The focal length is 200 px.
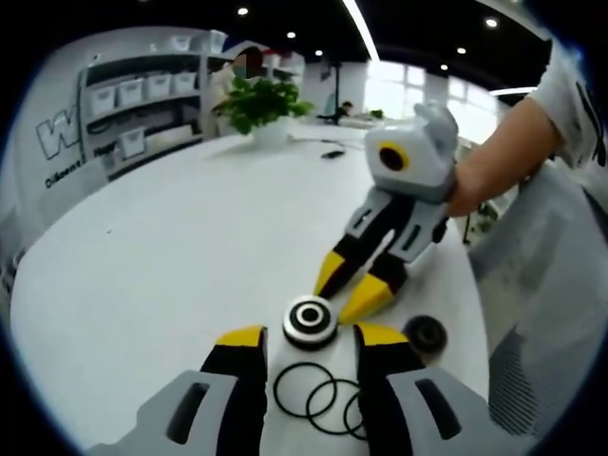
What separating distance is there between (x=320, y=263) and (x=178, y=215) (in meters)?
0.268

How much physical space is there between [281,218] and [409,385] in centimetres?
26.9

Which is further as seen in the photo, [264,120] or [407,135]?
[264,120]

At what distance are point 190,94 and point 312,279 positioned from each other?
2432mm

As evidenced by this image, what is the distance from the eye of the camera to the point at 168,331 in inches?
5.36

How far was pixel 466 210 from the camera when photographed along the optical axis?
18.2cm

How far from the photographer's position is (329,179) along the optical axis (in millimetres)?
437

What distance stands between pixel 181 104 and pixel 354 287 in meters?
2.899

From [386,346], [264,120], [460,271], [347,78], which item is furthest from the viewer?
[347,78]

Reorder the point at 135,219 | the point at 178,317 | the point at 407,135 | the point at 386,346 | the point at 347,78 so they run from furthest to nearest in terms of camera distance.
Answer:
the point at 347,78, the point at 135,219, the point at 178,317, the point at 407,135, the point at 386,346

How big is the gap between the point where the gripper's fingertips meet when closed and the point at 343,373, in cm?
4.9

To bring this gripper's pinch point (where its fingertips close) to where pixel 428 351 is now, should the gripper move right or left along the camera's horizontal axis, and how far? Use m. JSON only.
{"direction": "right", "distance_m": 0.086}

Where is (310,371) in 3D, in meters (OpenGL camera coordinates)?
(0.001, -0.100, -0.123)

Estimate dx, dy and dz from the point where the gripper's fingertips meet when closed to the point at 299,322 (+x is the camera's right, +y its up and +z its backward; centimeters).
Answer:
(-1.0, -0.6, -2.3)

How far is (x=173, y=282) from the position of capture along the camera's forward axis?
18.4 centimetres

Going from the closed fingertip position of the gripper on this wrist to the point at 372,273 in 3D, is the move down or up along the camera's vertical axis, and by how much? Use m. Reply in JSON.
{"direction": "up", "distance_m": 0.028}

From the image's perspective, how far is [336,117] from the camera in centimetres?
181.6

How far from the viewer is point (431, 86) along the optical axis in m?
3.130

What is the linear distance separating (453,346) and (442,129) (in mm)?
184

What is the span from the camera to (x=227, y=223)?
0.928ft

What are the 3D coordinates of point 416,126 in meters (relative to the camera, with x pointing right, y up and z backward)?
(0.082, 0.081, -0.123)

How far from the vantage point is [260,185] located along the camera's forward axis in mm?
401

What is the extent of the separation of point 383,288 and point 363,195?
0.262 metres

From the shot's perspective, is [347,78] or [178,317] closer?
[178,317]

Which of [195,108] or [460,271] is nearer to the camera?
[460,271]

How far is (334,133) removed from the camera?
3.729 feet

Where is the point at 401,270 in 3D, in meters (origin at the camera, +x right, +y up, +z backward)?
(0.072, -0.028, -0.144)
